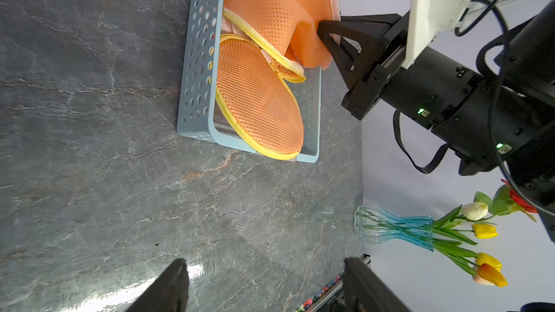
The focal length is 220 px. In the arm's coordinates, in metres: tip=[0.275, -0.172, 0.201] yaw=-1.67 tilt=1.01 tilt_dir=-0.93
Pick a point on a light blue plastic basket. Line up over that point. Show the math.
Light blue plastic basket: pixel (202, 122)
Going straight down, the gripper lands at: (123, 220)
Offset right in the image ≈ 0.038 m
Offset up in the image ≈ 0.088 m
Image right, in the arm's axes = (cos(yaw), sin(yaw)) = (cos(-1.67), sin(-1.67)) = (-0.099, -0.995)
Image up, in the arm's axes = (-sin(yaw), cos(yaw)) = (0.995, -0.099)
Move = offset right · image right + offset up · image up = 0.038 · (-0.099, -0.995) + 0.088 · (0.995, -0.099) = (0.084, -0.047) m
Target = tip + move = (0.275, -0.172) + (0.084, -0.047) = (0.359, -0.219) m
Distance to move = √(0.084² + (-0.047)²) = 0.096 m
Lined up before moving (within 0.02 m)? 0.096 ≥ 0.02, so no
